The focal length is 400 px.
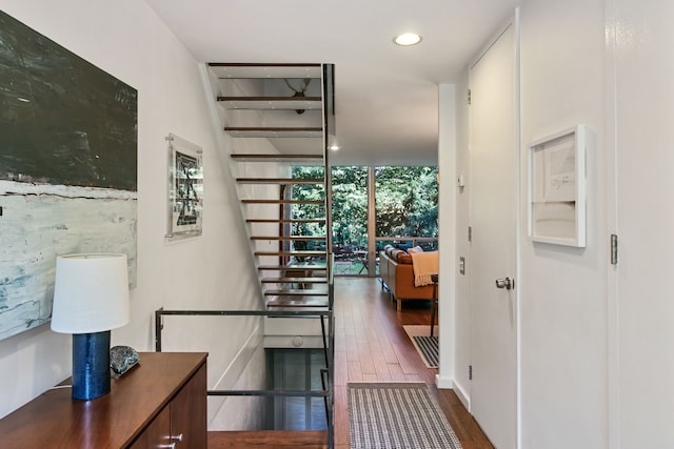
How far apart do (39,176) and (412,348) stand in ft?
12.5

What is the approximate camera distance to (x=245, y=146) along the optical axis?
13.9ft

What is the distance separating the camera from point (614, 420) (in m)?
1.24

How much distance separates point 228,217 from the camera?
3506 mm

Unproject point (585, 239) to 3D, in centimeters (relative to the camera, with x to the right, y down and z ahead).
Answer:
(87, 5, 140)

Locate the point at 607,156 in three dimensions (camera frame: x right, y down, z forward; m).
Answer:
(0.87, -0.22, 1.29)

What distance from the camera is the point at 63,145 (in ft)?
4.32

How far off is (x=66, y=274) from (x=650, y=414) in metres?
1.64

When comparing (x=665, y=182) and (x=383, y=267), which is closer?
(x=665, y=182)

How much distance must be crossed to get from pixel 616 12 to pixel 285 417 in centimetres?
568

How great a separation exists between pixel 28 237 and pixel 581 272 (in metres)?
1.80

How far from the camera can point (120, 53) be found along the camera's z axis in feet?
5.73

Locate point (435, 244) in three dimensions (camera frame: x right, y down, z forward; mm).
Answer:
(2361, 480, 9617)

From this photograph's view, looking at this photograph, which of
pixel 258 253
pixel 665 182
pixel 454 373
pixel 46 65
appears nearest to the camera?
pixel 665 182

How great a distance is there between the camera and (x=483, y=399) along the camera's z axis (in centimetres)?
248

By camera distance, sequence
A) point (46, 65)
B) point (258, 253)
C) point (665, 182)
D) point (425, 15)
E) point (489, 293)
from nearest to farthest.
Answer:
point (665, 182), point (46, 65), point (425, 15), point (489, 293), point (258, 253)

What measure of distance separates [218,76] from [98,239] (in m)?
1.86

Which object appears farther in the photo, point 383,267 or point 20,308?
point 383,267

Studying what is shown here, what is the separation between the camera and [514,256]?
2.02 m

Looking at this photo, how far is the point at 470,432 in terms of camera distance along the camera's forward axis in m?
2.51

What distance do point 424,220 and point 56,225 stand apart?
886cm

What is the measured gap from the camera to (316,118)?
15.4 feet
